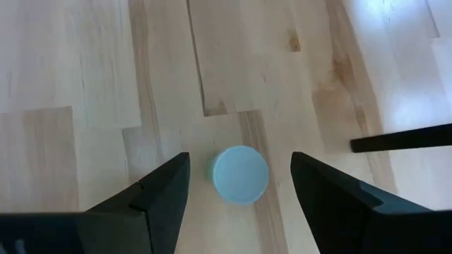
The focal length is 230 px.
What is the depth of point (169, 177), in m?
0.08
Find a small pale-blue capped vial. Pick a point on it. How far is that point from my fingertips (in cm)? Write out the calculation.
Where the fingertips would meet: pixel (246, 166), depth ≈ 10.9 cm
Small pale-blue capped vial: pixel (240, 173), depth ≈ 10.5 cm
Forward = object depth - fingertip depth = 10.5 - 10.9 = -0.4 cm
Right of the fingertips ≈ -0.3 cm
Down from the fingertips ≈ 0.3 cm
Total distance = √(forward² + right² + down²) = √((-0.4)² + (-0.3)² + 0.3²) = 0.6 cm
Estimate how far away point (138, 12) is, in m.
0.17
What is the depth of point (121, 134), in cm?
15.8
